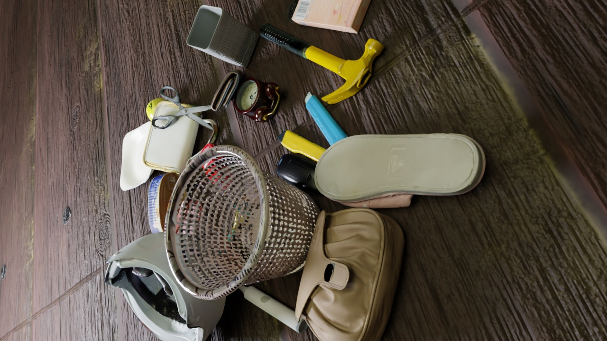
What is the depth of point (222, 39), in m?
0.884
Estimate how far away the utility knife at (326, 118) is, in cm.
77.0
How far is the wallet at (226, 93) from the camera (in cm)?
91.0
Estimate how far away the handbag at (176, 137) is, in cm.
100.9
